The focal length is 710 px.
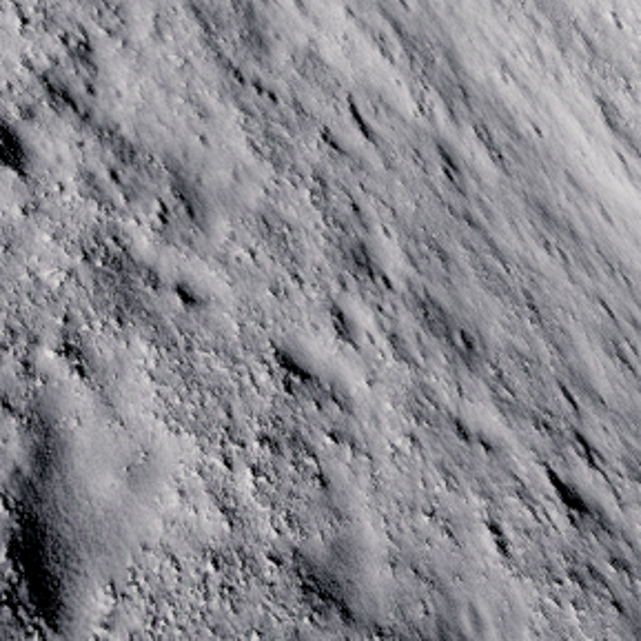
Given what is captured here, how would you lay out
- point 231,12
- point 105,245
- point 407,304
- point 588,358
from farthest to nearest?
point 588,358 → point 231,12 → point 407,304 → point 105,245

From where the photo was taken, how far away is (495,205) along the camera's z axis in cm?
1251

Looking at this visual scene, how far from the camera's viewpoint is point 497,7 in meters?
17.9

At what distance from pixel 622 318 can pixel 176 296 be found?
29.1ft

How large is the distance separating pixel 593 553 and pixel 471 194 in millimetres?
5924

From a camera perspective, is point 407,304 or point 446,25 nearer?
point 407,304

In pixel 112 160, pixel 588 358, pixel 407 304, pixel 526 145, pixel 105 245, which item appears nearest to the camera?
pixel 105 245

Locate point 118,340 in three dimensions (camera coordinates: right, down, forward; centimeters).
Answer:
(-186, 12, 687)

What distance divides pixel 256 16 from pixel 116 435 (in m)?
7.64

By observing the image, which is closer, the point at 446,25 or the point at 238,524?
the point at 238,524

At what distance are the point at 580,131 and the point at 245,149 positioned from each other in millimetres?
10850

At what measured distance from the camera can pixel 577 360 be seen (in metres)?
11.3

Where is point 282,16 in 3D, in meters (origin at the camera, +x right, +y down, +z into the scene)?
(-0.65, -5.29, 11.59)

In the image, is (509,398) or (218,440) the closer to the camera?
(218,440)

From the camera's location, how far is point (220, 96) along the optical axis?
957cm

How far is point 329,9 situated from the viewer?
1260 centimetres

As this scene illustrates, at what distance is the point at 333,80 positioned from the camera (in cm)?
1152

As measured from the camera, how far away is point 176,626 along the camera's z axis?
597 centimetres

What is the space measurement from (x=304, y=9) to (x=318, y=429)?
8.04 m

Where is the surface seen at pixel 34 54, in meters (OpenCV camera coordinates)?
(-3.31, -3.12, 7.99)

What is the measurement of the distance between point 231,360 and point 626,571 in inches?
222

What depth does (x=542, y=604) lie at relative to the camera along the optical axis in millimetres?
8202

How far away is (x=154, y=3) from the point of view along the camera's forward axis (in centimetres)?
972
